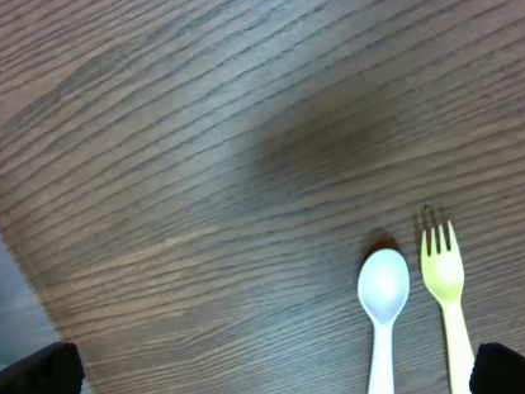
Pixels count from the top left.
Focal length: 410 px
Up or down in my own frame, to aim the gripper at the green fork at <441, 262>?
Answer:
down
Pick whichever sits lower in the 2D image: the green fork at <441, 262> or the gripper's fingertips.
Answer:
the gripper's fingertips
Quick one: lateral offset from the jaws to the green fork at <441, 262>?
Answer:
4.2 inches right
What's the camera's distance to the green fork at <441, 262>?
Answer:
10.1 inches
